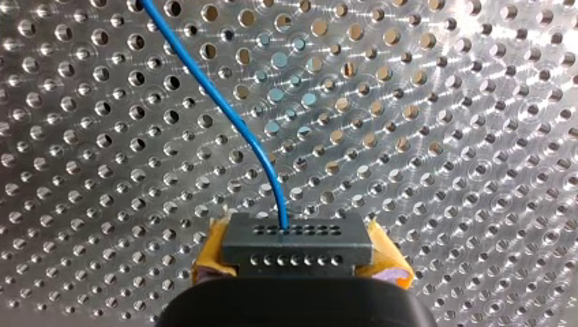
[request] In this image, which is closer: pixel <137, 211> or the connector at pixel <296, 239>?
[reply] The connector at pixel <296, 239>.
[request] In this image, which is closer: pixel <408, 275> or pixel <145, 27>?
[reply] Pixel <408, 275>.
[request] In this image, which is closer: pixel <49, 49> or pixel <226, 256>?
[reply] Pixel <226, 256>.
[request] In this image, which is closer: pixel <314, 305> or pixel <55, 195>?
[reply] Pixel <314, 305>.
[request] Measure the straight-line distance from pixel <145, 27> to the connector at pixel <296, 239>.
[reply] 17.1 cm.
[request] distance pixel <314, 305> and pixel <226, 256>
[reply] 3.9 cm.
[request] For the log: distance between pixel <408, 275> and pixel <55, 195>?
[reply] 23.8 cm.
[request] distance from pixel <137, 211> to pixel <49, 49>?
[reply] 10.8 cm.
